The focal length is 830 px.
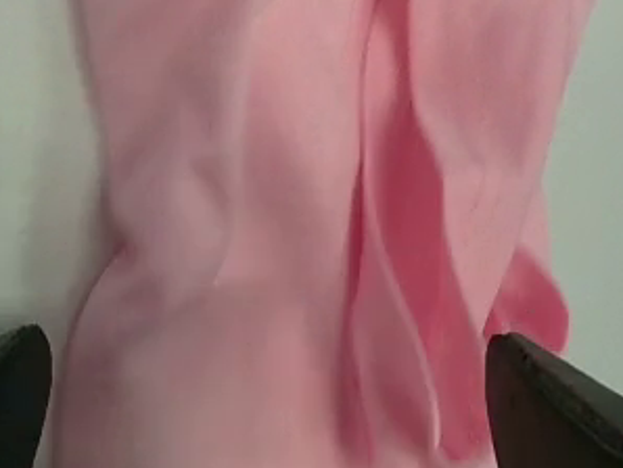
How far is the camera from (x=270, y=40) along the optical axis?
18.9 cm

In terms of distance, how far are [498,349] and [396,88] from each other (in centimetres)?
10.0

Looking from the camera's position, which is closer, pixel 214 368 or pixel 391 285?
pixel 214 368

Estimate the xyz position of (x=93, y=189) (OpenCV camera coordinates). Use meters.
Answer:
(-0.045, -0.009, 0.167)

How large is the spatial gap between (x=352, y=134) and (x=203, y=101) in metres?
0.051

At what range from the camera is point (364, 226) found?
0.219 meters

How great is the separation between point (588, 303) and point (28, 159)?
30.7 cm

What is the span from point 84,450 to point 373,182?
10.2cm

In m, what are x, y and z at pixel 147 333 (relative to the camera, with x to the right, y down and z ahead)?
(-0.034, 0.021, 0.172)

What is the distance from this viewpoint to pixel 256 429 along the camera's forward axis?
198mm

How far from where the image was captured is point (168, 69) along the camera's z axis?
172 millimetres

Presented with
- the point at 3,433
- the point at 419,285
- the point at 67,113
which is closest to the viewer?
the point at 3,433

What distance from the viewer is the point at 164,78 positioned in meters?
0.172

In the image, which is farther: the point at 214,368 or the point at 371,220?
the point at 371,220

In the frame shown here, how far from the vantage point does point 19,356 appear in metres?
0.131

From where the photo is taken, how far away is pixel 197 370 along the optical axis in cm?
18.7

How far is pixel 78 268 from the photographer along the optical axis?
0.165 meters

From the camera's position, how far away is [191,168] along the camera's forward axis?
0.173 meters

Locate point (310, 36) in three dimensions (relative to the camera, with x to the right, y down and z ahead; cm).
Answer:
(0.0, -4.7, 19.8)

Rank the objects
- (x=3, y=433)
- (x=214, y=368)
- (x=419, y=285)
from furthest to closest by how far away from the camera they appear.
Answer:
(x=419, y=285) → (x=214, y=368) → (x=3, y=433)

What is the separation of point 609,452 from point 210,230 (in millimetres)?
105

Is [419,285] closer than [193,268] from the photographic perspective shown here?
No

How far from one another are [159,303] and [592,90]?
28.5cm
